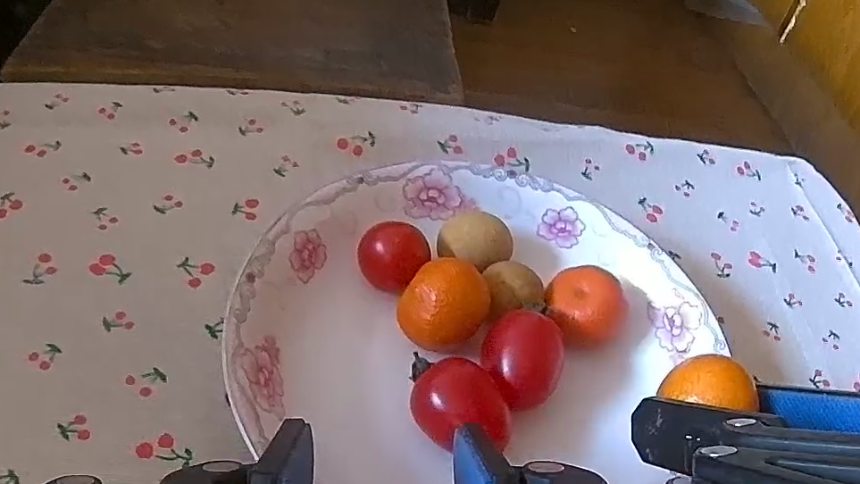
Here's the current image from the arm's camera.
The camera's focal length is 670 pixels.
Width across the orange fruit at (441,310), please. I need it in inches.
I'd put it at 1.1in.

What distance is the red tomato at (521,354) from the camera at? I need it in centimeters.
Approximately 22.6cm.

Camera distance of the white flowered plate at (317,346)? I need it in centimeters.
It's 24.0cm away.

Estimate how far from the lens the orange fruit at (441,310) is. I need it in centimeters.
It's about 23.4cm away.

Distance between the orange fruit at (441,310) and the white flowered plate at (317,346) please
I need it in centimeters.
The distance is about 4.6cm.

